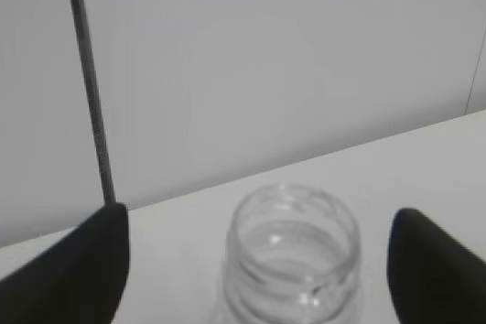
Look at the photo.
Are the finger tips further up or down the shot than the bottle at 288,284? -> The finger tips are further up in the shot.
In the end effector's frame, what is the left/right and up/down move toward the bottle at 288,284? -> Aligning the claw with the bottle at 288,284 in the end effector's frame takes 19 mm right and 142 mm down.
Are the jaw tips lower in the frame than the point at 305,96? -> Yes.
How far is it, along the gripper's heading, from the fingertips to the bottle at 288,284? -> The axial distance from the jaws to the bottle at 288,284 is 134 mm.
